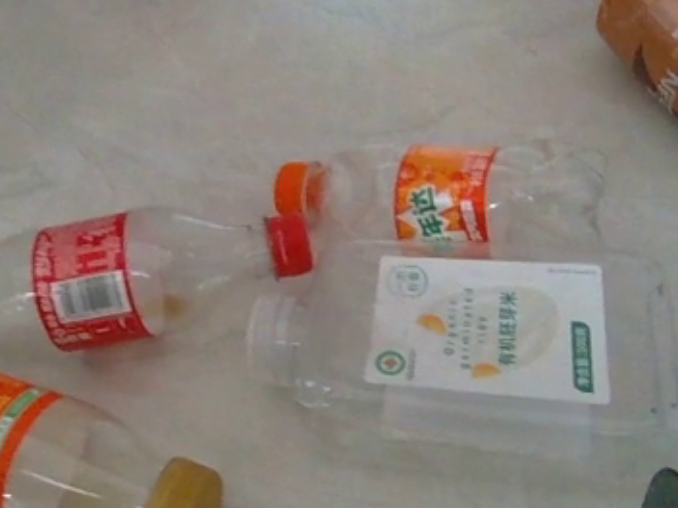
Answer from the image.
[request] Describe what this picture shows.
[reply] Several clear plastic bottles and a container with a white label lie on their sides on a pale surface, with part of an orange-brown item in the top right corner.
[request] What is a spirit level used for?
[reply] It shows whether a surface is perfectly horizontal or vertical.
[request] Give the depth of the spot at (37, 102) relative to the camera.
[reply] Looks like 50 cm.
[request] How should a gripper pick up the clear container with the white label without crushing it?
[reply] Grip it gently around its sides, since the thin plastic could easily dent.
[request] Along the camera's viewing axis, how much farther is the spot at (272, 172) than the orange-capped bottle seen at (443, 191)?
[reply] My estimate is 9 cm.
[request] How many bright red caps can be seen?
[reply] Just one
